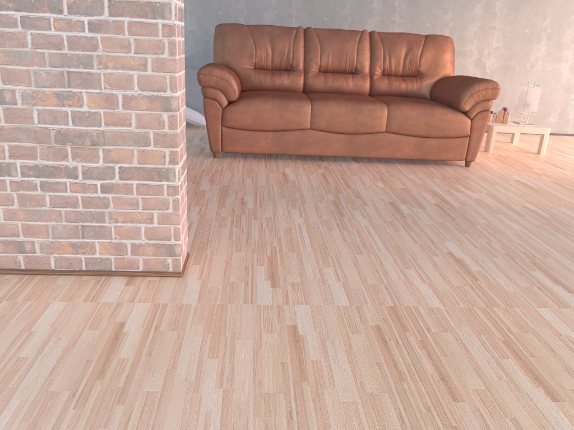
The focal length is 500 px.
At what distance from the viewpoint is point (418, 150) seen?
12.2ft

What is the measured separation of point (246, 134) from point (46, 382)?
2.57 metres

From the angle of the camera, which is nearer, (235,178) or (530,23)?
(235,178)

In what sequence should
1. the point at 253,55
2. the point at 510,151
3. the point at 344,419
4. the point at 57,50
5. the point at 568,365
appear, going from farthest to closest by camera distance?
the point at 510,151 → the point at 253,55 → the point at 57,50 → the point at 568,365 → the point at 344,419

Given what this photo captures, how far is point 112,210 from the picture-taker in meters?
1.74

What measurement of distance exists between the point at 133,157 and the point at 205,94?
191cm

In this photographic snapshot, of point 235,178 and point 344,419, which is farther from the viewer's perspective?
point 235,178

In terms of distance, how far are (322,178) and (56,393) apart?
7.55ft

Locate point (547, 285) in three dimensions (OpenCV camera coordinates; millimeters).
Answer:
(1016, 274, 1935)

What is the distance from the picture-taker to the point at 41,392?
1.22 metres

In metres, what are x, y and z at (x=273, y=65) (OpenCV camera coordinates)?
(-0.11, -1.25, 4.13)

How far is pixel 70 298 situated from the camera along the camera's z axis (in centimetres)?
165

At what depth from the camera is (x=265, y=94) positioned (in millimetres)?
3752

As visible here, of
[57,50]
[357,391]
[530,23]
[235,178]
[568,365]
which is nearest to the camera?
[357,391]

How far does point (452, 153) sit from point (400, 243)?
5.73 feet

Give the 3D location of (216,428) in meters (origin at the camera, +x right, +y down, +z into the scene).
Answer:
(-0.16, 0.49, 1.14)

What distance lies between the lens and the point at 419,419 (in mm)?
1203

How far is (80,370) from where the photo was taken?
4.29ft

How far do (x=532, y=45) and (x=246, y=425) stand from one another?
537cm

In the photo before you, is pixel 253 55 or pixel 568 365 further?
pixel 253 55

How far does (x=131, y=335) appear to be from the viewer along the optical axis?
147 centimetres

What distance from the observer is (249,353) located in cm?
142

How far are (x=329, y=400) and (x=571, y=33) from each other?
214 inches
